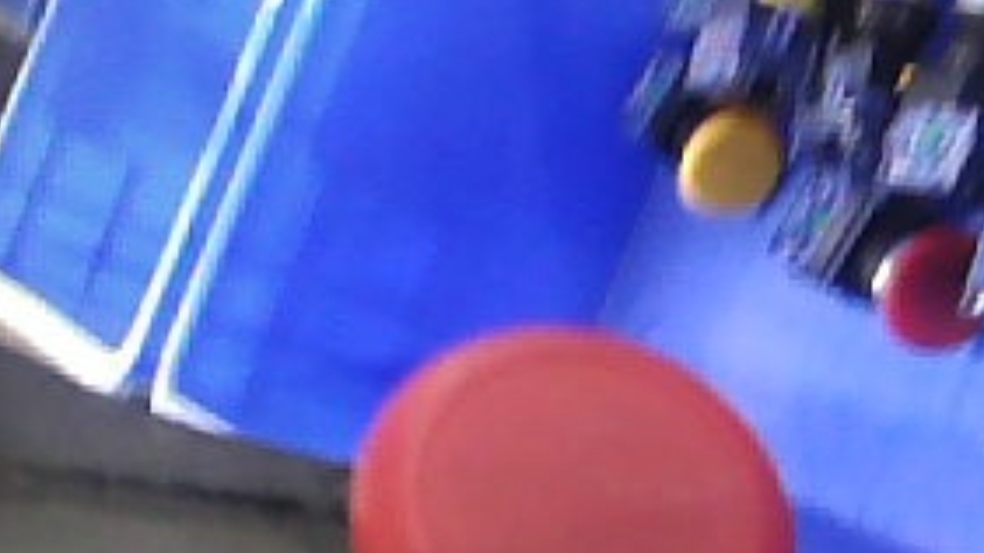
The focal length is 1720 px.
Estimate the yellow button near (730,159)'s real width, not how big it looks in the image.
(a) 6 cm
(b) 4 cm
(b)

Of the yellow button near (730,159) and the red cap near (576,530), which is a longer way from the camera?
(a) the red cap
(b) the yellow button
(b)

